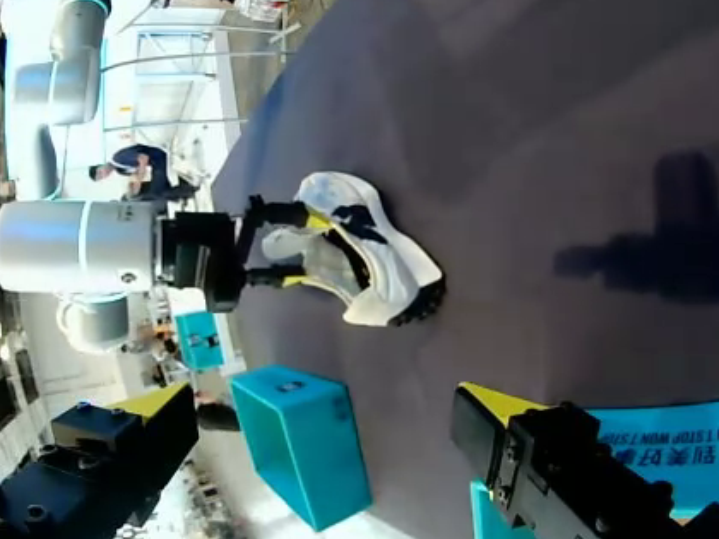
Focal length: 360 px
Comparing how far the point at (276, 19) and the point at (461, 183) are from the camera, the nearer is the point at (461, 183).
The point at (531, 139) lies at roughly 308 mm from the camera.
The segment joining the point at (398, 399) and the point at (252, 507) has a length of 6388 mm.
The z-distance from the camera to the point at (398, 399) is 543 mm.
